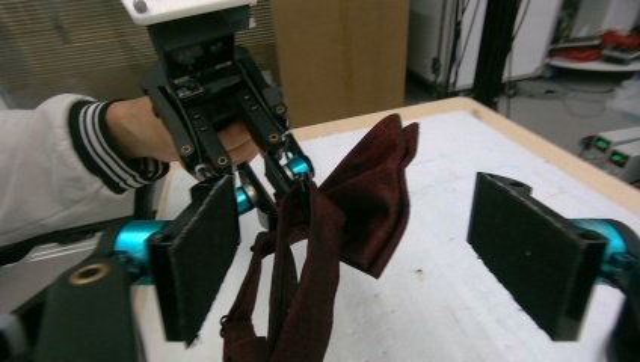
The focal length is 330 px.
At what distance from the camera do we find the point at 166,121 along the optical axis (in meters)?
0.198

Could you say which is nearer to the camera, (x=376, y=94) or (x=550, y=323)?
(x=550, y=323)

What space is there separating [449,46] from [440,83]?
9.42 inches

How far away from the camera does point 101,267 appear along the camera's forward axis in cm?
6.1

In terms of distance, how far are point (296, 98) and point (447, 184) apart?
170.3cm

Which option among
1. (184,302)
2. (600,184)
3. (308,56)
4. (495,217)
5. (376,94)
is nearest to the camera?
(184,302)

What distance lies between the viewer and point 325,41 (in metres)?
1.869

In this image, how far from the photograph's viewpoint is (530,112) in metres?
2.116

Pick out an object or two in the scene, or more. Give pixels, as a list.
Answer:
- bow tie (355, 204)

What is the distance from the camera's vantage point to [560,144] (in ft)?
5.844

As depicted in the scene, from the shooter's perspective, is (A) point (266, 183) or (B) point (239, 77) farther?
(A) point (266, 183)

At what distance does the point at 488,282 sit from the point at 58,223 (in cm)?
40.0

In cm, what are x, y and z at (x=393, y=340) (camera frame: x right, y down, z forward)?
(5.8, 12.6, 25.8)

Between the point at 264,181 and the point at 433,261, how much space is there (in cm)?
24.3

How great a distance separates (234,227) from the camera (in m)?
0.096

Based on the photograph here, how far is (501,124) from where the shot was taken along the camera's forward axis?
1.915 feet

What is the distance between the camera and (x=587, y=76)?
8.287 feet

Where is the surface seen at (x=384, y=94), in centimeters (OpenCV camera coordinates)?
(41.5, -56.1, 209.9)
